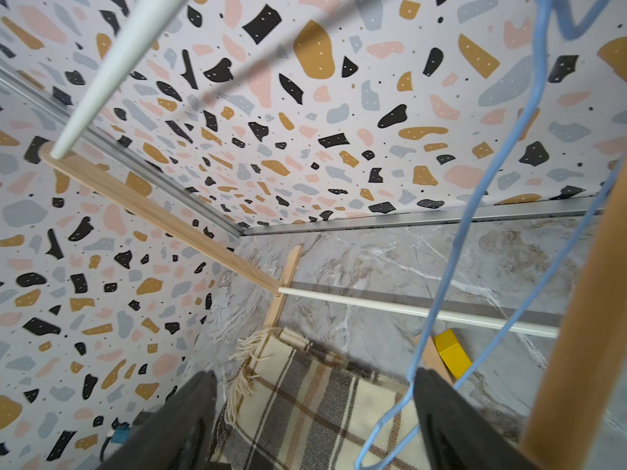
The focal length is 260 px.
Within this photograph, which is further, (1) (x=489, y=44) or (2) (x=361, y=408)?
(2) (x=361, y=408)

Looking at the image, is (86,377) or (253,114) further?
(86,377)

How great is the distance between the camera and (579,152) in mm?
326

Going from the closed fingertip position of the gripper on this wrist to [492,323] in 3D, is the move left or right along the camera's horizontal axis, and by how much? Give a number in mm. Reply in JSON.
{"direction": "right", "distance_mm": 239}

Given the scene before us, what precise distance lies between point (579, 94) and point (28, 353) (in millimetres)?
984

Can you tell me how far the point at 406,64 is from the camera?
12.20 inches

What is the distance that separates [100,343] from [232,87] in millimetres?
636

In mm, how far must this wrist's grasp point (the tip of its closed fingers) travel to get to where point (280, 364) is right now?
443

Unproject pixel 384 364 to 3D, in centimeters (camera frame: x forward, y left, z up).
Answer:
(42.3, -11.4, -19.4)

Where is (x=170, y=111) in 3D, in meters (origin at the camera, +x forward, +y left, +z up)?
(0.502, 0.271, 0.218)

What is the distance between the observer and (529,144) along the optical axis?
1.121ft

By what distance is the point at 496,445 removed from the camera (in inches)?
2.40

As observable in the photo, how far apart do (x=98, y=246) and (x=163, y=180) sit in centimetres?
21.5

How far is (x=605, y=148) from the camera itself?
12.27 inches

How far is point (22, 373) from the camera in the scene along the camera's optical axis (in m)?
0.54

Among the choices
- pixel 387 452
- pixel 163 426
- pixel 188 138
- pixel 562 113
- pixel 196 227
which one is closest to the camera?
pixel 163 426

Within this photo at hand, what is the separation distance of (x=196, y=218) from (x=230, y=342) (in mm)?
366

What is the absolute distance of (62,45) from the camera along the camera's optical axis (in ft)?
1.44

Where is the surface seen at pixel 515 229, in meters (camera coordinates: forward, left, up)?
(0.398, -0.309, 0.008)

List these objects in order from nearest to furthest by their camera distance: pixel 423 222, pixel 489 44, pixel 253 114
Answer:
pixel 489 44 → pixel 253 114 → pixel 423 222

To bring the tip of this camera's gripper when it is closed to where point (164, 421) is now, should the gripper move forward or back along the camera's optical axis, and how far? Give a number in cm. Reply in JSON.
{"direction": "back", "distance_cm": 2.5}

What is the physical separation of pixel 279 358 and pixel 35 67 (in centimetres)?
68.9

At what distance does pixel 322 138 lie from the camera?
0.45 meters

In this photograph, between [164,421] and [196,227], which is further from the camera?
[196,227]

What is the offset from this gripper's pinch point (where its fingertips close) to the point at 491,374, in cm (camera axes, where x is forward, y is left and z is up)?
(24.4, -22.9, -11.8)

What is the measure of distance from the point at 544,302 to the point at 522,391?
4.31 inches

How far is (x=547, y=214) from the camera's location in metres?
0.39
